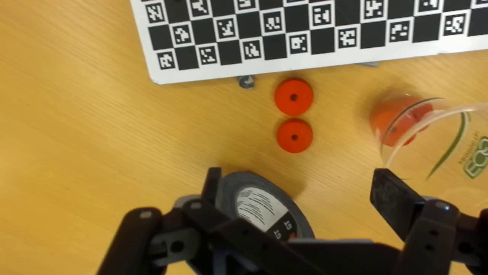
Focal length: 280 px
Please tell me the depth of the orange round block at (294, 134) as seen from the camera. Roughly is fine. Spell it out.
Answer: Twenty-nine centimetres
Tell me how wide the orange round block at (294, 134) is. Roughly is fine. Spell it out.
Answer: Four centimetres
What's the camera's distance to the thick dk-grey tape roll? Roughly is fine. Spell it out.
Answer: Thirty-one centimetres
What's the distance between the orange round block at (294, 134) and the thick dk-grey tape roll at (251, 199)? Roughly is fine. Spell it out.
Answer: Nine centimetres
